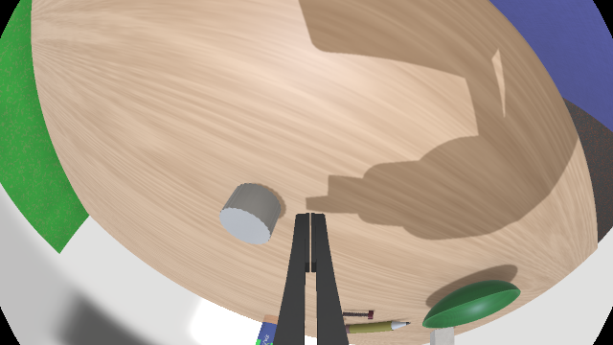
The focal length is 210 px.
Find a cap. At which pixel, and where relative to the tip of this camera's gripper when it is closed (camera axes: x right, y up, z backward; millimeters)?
(251, 214), offset (-28, 3, 8)

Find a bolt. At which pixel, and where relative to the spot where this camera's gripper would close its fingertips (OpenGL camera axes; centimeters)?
(352,313), offset (5.2, -14.2, -9.9)

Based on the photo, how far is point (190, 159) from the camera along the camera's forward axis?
110mm

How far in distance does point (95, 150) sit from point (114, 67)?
12.8cm

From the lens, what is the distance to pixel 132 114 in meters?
0.099

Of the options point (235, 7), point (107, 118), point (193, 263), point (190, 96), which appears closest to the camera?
point (235, 7)

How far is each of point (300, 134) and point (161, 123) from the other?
0.083m

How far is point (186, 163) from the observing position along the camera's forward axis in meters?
0.113

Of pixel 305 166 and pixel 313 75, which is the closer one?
pixel 313 75

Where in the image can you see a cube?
(442,336)

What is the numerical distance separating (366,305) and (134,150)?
10.39 inches

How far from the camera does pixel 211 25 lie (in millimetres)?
63

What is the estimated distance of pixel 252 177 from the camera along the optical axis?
0.352ft

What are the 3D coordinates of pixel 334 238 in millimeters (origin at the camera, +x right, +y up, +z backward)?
(17, -41, -124)

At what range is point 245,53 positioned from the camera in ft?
0.227

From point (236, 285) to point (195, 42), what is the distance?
261mm

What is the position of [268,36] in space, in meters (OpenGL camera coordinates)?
(-0.014, 0.050, -0.064)

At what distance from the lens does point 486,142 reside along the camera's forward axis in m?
0.067

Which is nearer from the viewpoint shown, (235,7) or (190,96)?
(235,7)

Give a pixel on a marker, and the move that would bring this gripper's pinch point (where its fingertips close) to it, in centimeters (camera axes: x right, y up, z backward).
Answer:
[374,327], offset (9.3, -19.2, -12.1)

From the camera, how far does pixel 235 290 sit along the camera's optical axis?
25.0cm

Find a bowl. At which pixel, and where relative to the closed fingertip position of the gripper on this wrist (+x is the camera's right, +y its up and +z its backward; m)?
(472, 308), offset (0.196, -0.138, -0.051)
